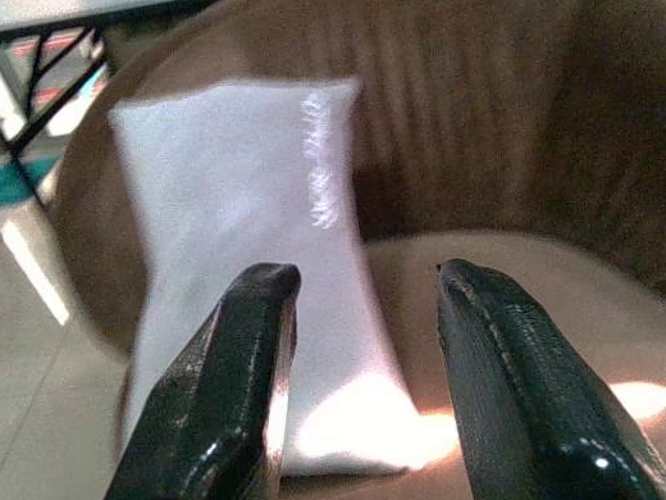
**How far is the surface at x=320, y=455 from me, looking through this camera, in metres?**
0.443

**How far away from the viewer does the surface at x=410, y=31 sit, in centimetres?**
68.6

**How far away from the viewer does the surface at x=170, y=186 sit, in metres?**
0.505

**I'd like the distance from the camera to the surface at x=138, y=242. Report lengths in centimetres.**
57.8

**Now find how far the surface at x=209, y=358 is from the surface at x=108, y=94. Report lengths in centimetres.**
66.5

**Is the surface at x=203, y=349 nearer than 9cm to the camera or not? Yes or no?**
Yes.

